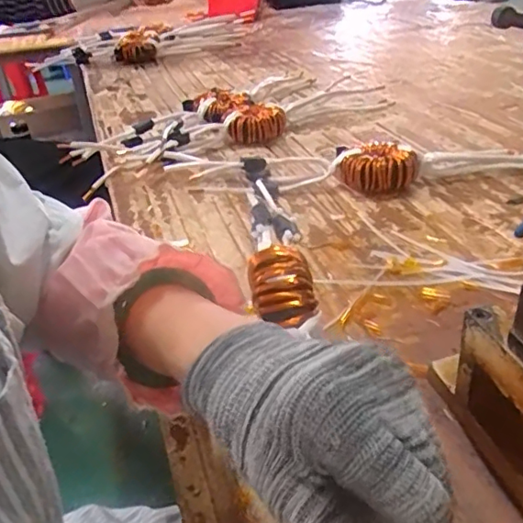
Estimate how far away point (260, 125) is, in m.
0.801
